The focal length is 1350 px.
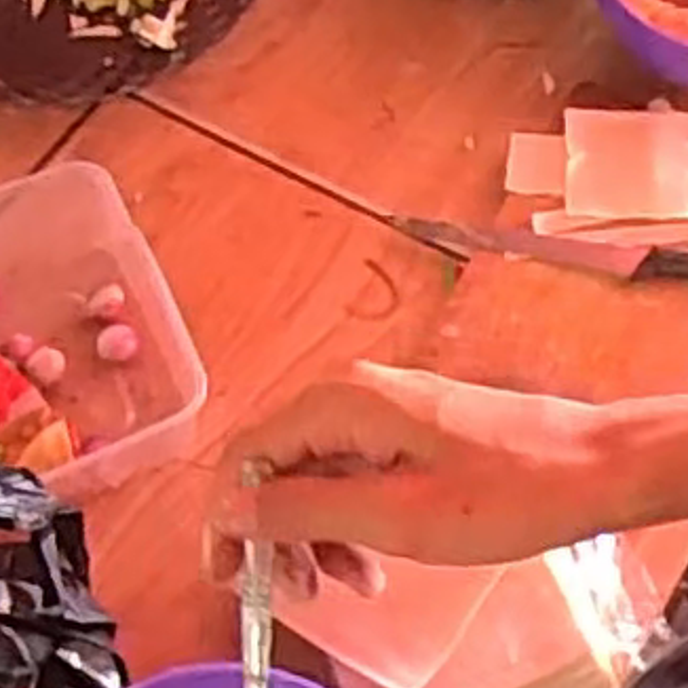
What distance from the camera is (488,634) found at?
0.559 m

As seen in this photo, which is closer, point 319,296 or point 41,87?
point 319,296

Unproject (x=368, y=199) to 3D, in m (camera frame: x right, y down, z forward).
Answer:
(0.013, -0.077, 0.717)

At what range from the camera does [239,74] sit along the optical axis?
759 mm

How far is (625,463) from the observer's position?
412 millimetres

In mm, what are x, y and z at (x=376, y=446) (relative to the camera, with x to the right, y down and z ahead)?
(11, 33, 438)

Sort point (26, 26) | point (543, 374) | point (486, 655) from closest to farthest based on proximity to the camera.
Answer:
point (486, 655) → point (543, 374) → point (26, 26)

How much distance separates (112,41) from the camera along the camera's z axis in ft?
2.529

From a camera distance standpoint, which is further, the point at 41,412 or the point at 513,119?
the point at 513,119

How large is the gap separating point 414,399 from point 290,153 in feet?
1.074

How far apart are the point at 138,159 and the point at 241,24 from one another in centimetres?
10.9

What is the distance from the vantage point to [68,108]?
0.742 metres

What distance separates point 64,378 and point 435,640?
0.750 feet

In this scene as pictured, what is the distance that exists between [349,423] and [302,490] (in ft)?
0.087

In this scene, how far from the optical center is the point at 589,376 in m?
0.641

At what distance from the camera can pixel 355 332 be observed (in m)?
0.675

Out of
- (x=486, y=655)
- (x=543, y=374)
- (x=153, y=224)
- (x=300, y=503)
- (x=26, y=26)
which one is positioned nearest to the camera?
(x=300, y=503)

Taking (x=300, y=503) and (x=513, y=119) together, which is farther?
(x=513, y=119)

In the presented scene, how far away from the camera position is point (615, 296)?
65.9cm

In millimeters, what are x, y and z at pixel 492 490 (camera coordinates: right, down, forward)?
(46, 45, 413)

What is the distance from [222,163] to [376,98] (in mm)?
94

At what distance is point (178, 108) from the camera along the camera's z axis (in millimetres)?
752

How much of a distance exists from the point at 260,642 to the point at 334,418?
93 mm
